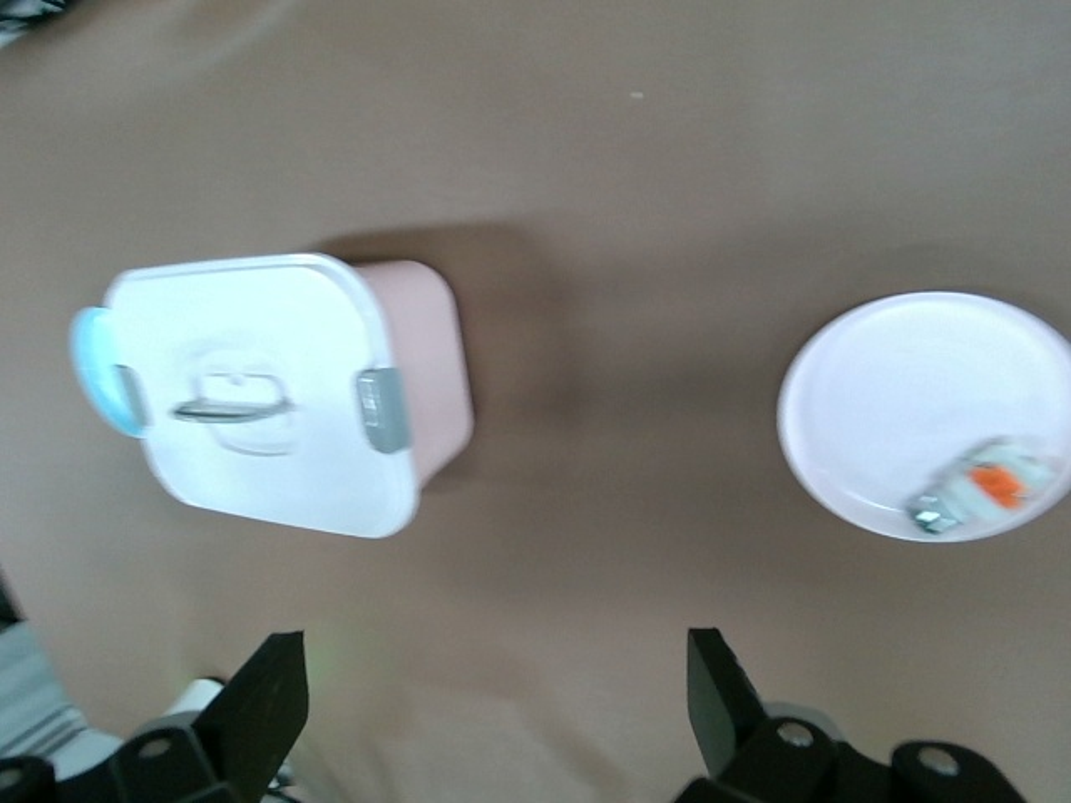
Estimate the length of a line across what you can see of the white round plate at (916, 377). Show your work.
True size ≈ 18.1 cm
Edges: (924, 293), (924, 541)
Size in the image = 541 - 293 = 248 px
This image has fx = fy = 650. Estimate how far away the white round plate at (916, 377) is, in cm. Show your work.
Distance = focal length · true size / size in the image = 650 · 18.1 / 248 = 47.4 cm
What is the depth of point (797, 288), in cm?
46.9
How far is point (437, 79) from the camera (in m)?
0.540
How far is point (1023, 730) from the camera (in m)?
0.503
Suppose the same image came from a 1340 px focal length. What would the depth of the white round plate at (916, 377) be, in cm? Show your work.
Distance = focal length · true size / size in the image = 1340 · 18.1 / 248 = 97.8 cm
